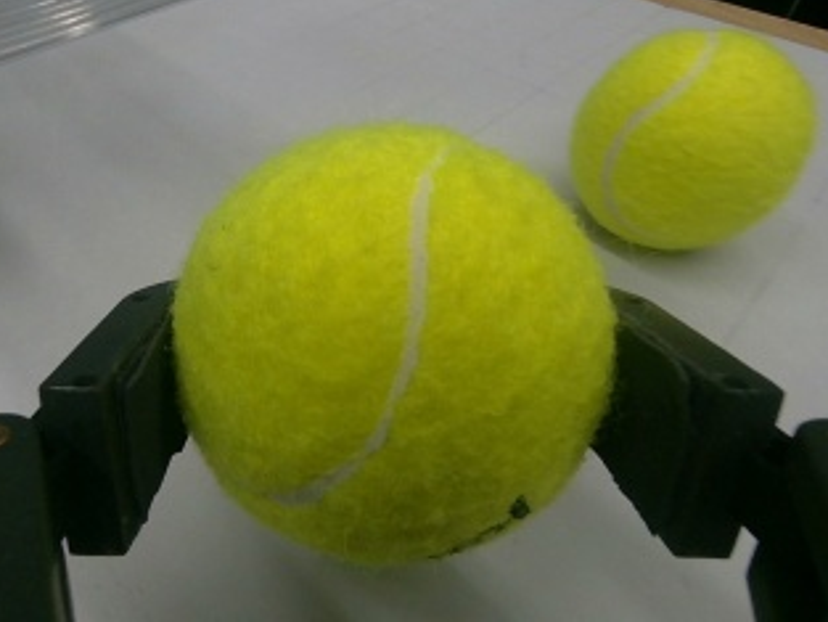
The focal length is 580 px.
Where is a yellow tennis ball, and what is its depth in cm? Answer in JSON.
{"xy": [697, 112], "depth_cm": 15.3}
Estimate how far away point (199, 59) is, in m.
0.283
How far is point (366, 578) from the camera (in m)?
0.124
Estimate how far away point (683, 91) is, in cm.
15.5
